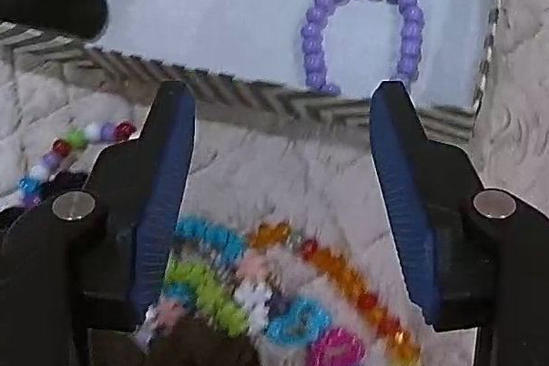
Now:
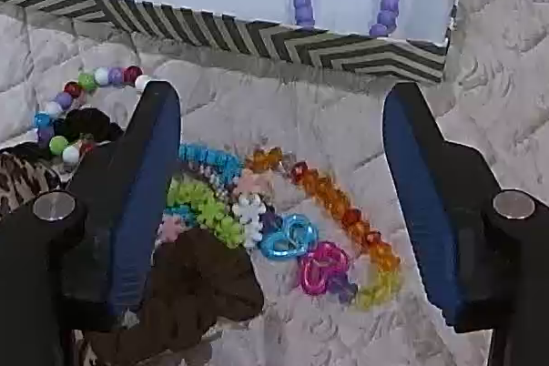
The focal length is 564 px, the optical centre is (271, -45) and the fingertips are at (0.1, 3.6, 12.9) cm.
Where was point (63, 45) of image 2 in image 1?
[52, 94]
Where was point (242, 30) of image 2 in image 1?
[242, 88]
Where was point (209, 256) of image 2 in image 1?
[210, 347]
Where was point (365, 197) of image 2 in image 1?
[382, 279]
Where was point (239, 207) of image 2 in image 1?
[242, 292]
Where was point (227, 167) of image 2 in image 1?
[228, 246]
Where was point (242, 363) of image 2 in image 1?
out of view
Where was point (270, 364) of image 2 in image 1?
out of view
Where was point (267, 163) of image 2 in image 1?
[273, 238]
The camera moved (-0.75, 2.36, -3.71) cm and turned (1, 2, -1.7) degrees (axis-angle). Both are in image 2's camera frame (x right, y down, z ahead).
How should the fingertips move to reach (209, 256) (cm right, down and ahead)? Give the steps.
Match in image 1: (210, 347)
Lens distortion: too large to triangulate
Depth ≈ 19.6 cm
Right of the camera ≈ -2.4 cm
Down from the camera ≈ 11.7 cm
From the fingertips = (right, down, depth) − fingertips = (-2.4, 11.7, 19.6) − (0.1, 3.6, 12.9) = (-2.5, 8.1, 6.7) cm
Between the fingers? no
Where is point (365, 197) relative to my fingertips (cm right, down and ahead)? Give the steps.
Match in image 1: (382, 279)
Lens distortion: too large to triangulate
Depth ≈ 22.4 cm
Right of the camera ≈ 4.0 cm
Down from the camera ≈ 10.4 cm
From the fingertips = (right, down, depth) − fingertips = (4.0, 10.4, 22.4) − (0.1, 3.6, 12.9) = (3.9, 6.8, 9.5) cm
Between the fingers? no
